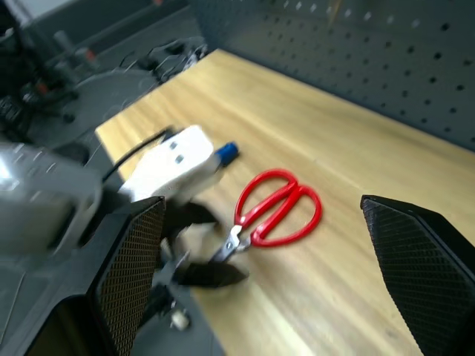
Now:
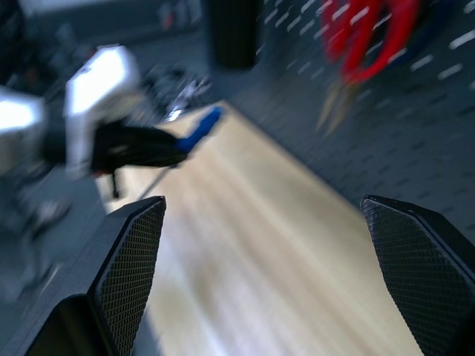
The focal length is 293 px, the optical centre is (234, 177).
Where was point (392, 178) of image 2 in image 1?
[419, 63]
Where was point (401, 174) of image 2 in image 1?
[429, 53]
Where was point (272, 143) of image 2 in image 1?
[278, 76]
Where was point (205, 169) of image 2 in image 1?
[212, 116]
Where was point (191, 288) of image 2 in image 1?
[214, 231]
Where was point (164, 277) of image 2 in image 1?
hidden
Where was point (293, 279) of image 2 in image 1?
[323, 202]
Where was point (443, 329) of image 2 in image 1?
on the gripper
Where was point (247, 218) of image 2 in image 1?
[262, 152]
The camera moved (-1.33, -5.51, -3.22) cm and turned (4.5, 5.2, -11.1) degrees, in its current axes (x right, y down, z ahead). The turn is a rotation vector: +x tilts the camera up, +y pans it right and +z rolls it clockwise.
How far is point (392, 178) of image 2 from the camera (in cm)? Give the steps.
Same point in image 1: (419, 63)
Lens distortion: small
With the camera's turn undone = (419, 63) rotated by (-4.5, -5.2, 11.1) degrees = (395, 126)
Parallax in y = 126 - 178 = -52 px
Pixels from centre = 126 - 177 = -51 px
Depth = (focal length * move down - pixels from centre * move ahead) / parallax = (293 * (-5.51) - (-51) * (-3.22)) / (-52) = (-1614.43 - 164.22) / (-52) = -1778.65 / (-52) = 34.2 cm
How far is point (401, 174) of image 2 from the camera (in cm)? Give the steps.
Same point in image 1: (429, 53)
Lens distortion: small
With the camera's turn undone = (429, 53) rotated by (-4.5, -5.2, 11.1) degrees = (405, 119)
Parallax in y = 119 - 174 = -55 px
Pixels from centre = 119 - 177 = -58 px
Depth = (focal length * move down - pixels from centre * move ahead) / parallax = (293 * (-5.51) - (-58) * (-3.22)) / (-55) = (-1614.43 - 186.76) / (-55) = -1801.19 / (-55) = 32.7 cm
